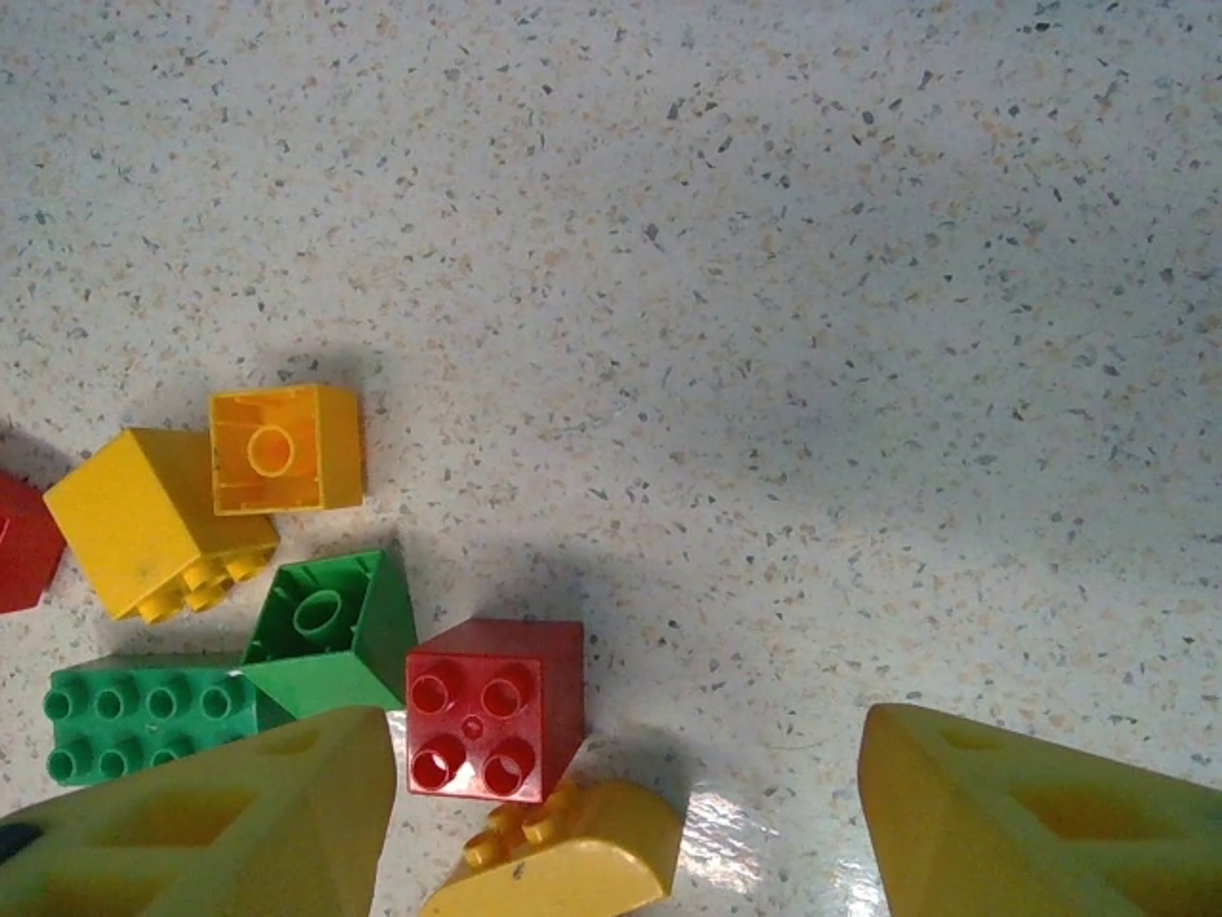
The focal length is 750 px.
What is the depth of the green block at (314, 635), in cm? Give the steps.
Actual size ≈ 4.0 cm
Edges: (250, 641), (414, 627)
Size in the image = √((414 - 250)² + (641 - 627)²) = 165 px
Depth = focal length · actual size / size in the image = 750 · 4.0 / 165 = 18.2 cm
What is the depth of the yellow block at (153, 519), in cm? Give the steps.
Actual size ≈ 4.9 cm
Edges: (103, 449), (214, 602)
Size in the image = √((214 - 103)² + (602 - 449)²) = 189 px
Depth = focal length · actual size / size in the image = 750 · 4.9 / 189 = 19.4 cm
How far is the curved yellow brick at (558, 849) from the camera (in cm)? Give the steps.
Actual size ≈ 4.9 cm
Edges: (464, 849), (676, 849)
Size in the image = 676 - 464 = 212 px
Depth = focal length · actual size / size in the image = 750 · 4.9 / 212 = 17.3 cm
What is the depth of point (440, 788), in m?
0.157
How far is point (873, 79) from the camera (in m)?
0.181
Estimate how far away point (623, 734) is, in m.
0.193
